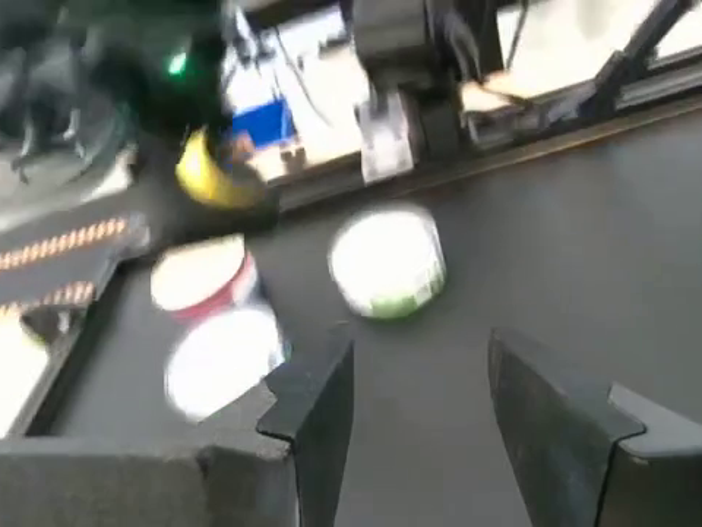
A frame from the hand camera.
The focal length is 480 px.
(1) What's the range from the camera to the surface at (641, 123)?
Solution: The surface at (641, 123) sits about 399 mm away.
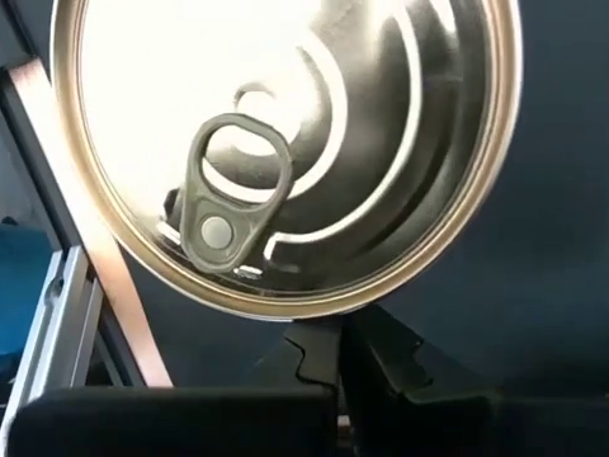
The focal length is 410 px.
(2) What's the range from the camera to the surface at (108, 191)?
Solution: The surface at (108, 191) sits about 91 mm away.
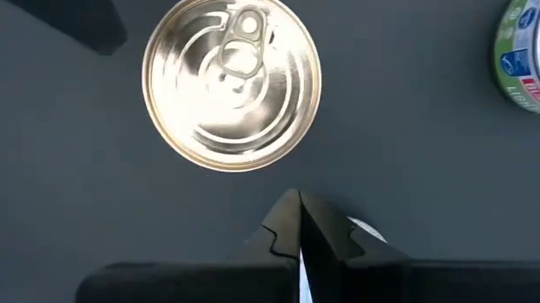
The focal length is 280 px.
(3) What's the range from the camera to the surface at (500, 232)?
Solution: The surface at (500, 232) sits about 183 mm away.
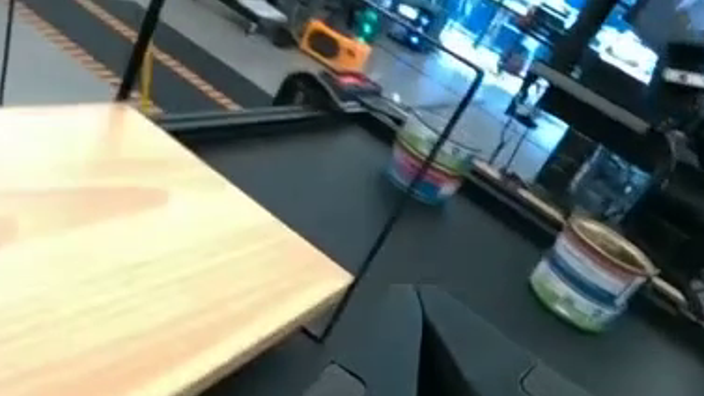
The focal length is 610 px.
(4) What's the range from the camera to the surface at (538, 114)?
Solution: The surface at (538, 114) sits about 1113 mm away.
